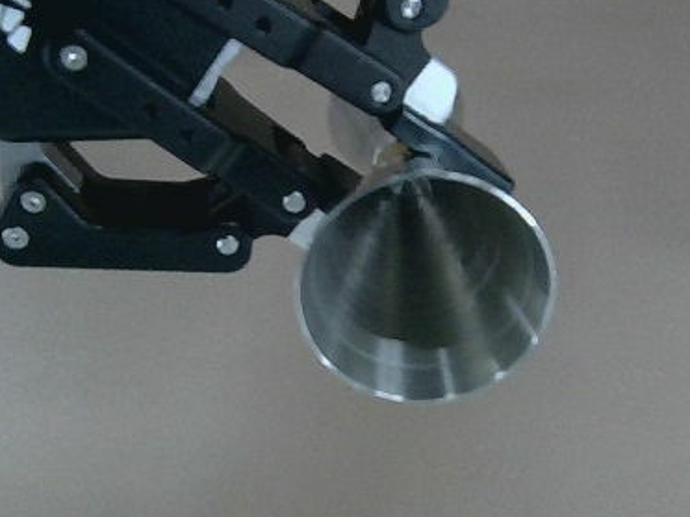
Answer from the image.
Query: Estimate how far from the lens the point at (336, 201) is. Answer in millimeters. Just the number.
Result: 206
Query: How much extra depth does the point at (466, 512) have over the point at (36, 26)? Answer in millimeters. Just the number.
Result: 234
Query: Which one is less deep in the scene, the point at (238, 351) or the point at (95, 36)?
Result: point at (95, 36)
Query: What depth does the camera see the point at (203, 438) at? Answer in millimeters. Just the number.
Result: 416
Query: How far away from the viewer does the point at (188, 482) sit? Answer in millimeters. Just the number.
Result: 419
Query: How far is the point at (36, 26) to the point at (238, 351)? Answer in millimeters. Just the number.
Result: 255
Query: Work out how far the point at (466, 512) is from the point at (188, 482). Answer in millimeters. Just the number.
Result: 135
